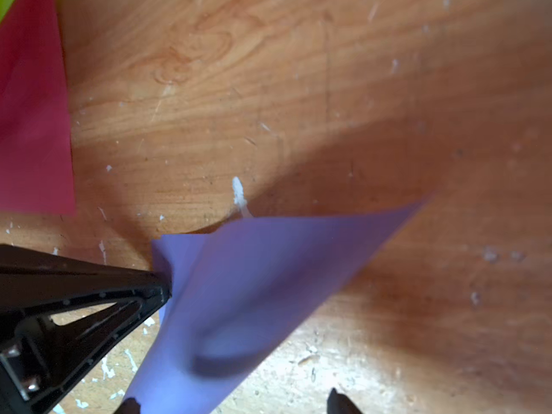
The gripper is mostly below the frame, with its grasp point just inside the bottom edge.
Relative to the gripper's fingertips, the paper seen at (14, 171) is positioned 170 mm left, 40 mm up and 155 mm forward.
